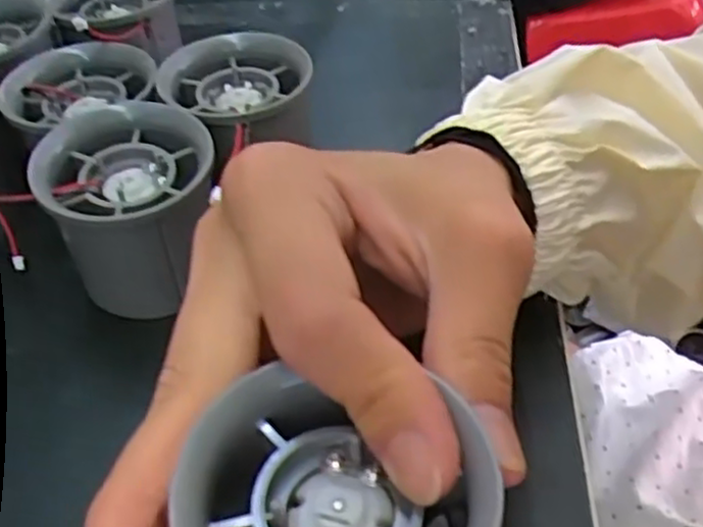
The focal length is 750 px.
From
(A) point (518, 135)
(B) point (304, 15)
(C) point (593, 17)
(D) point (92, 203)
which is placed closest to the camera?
(A) point (518, 135)

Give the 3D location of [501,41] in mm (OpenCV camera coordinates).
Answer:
(77, -114, 382)

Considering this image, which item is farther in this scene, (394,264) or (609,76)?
(609,76)

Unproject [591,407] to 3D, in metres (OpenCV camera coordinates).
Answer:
(0.137, 0.082, 0.427)

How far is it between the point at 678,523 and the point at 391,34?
11.29 inches

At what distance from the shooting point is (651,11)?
1.001 metres

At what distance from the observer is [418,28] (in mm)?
395

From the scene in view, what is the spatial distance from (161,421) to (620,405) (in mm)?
349

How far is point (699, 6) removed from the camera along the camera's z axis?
104.4cm

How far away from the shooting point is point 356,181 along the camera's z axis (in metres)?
0.163

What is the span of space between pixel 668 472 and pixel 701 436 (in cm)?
3.8

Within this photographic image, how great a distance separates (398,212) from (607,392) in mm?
309

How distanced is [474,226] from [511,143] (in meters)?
0.061

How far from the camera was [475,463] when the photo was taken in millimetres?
131

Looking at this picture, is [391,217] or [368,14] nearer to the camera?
[391,217]

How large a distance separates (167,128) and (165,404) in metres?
0.136

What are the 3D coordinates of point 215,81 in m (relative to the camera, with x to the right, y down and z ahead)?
(-0.052, -0.070, 0.287)

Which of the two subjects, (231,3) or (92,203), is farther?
(231,3)

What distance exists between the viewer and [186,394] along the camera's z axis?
5.76 inches

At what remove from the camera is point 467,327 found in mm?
152

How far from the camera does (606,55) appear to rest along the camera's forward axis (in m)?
0.237

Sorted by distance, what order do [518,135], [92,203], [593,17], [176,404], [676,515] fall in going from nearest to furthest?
[176,404], [518,135], [92,203], [676,515], [593,17]

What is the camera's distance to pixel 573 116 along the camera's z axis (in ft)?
0.745
